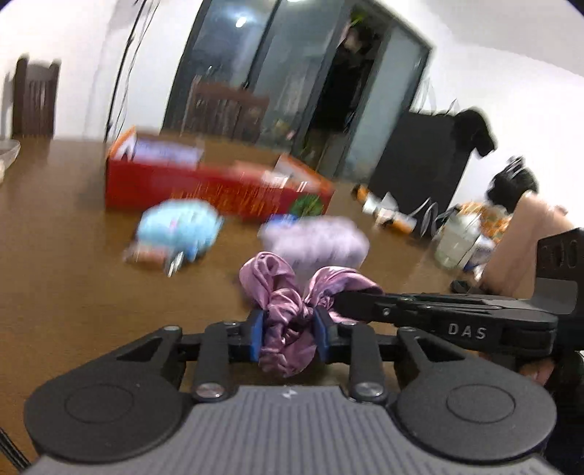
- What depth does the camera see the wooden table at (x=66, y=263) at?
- 0.184 m
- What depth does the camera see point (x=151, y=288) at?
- 0.207 m
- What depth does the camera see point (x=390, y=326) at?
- 0.260 m
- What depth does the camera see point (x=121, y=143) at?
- 0.310 m
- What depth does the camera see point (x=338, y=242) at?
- 0.249 m
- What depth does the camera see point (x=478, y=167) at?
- 2.188 m
